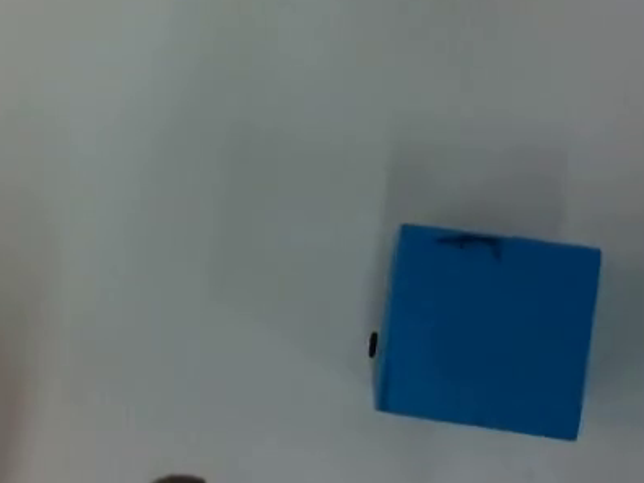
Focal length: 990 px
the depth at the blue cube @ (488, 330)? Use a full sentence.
In this image, the depth of the blue cube @ (488, 330) is roughly 9.8 in.
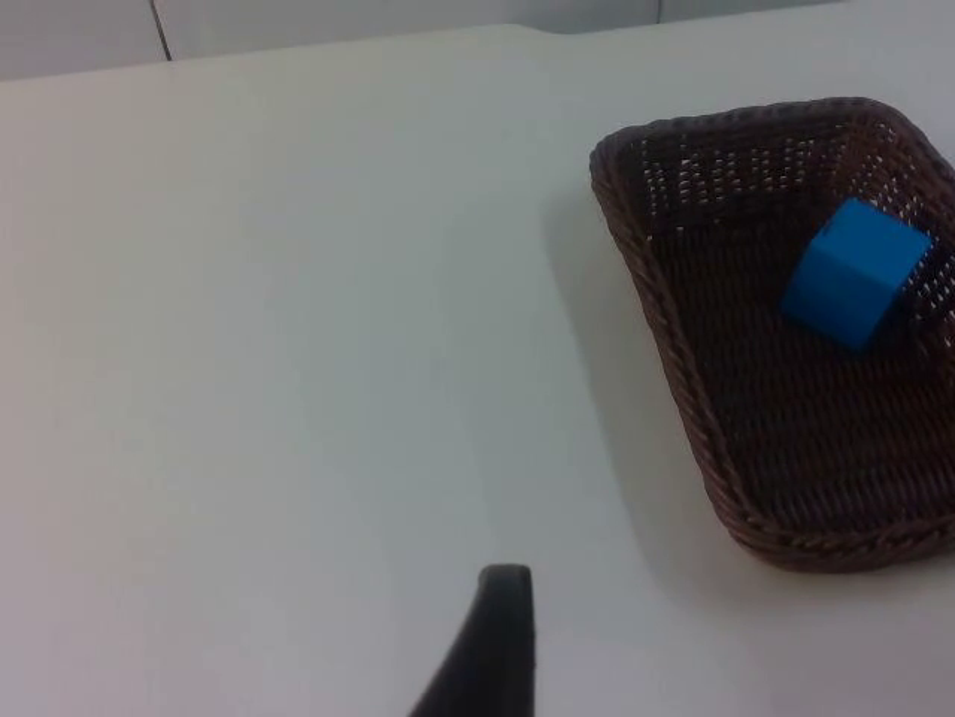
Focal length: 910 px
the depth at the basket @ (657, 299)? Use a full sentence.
In this image, the depth of the basket @ (657, 299) is roughly 17.9 in.
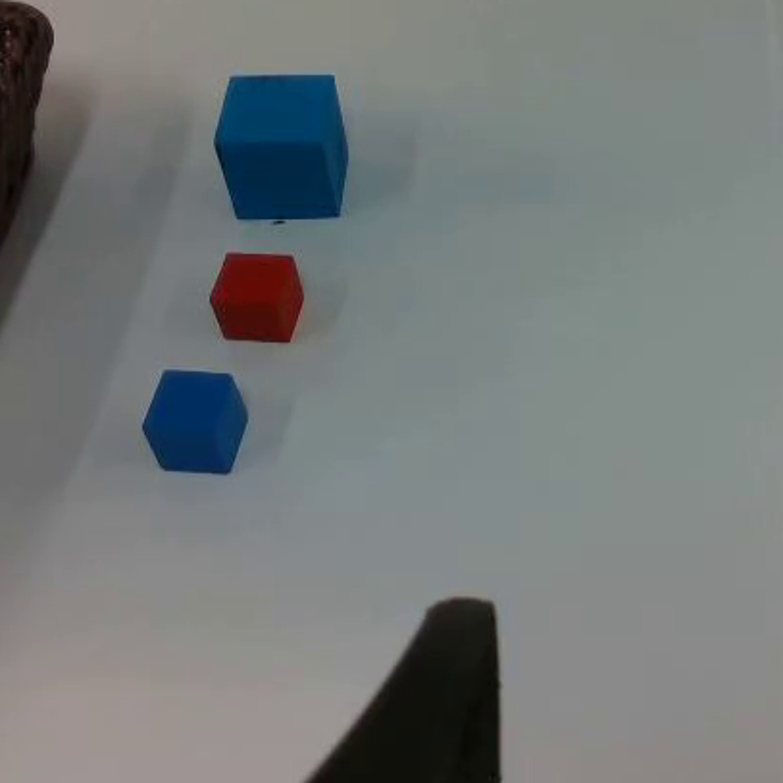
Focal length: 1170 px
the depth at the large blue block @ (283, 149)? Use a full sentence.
In this image, the depth of the large blue block @ (283, 149) is roughly 21.0 in.
